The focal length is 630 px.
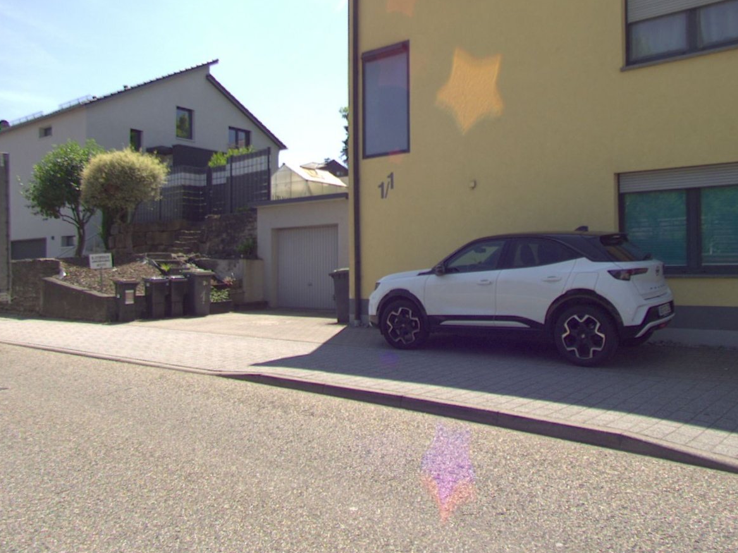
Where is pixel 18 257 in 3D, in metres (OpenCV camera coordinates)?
(-5.58, -0.30, 10.19)

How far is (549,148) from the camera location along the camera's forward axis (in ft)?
31.3

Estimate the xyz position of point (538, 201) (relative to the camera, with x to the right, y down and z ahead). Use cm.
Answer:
(262, -112, 965)

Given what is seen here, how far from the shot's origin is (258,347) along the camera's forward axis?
31.5 ft

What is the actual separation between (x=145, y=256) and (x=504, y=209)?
39.0ft

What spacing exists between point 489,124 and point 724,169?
11.6 ft

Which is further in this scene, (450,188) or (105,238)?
(105,238)

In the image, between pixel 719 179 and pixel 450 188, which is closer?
pixel 719 179

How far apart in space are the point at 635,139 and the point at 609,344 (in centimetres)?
334

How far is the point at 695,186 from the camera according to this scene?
27.5ft

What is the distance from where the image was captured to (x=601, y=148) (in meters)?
9.02

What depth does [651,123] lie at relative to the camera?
28.1ft

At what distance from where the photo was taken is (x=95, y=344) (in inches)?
433

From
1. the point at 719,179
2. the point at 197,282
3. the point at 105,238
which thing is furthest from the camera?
the point at 105,238

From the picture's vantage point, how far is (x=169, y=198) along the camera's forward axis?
2118 centimetres

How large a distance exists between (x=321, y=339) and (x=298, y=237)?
22.8 ft

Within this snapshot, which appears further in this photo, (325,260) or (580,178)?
(325,260)

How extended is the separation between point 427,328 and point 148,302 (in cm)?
837

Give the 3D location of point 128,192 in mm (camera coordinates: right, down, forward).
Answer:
(-6825, -2329, 18047)

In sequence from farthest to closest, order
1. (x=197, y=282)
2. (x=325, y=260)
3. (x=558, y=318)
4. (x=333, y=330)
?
(x=325, y=260) > (x=197, y=282) > (x=333, y=330) > (x=558, y=318)

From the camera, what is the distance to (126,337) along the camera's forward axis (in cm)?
1155

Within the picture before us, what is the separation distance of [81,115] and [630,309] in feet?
83.8

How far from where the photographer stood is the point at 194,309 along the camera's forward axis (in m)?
15.1
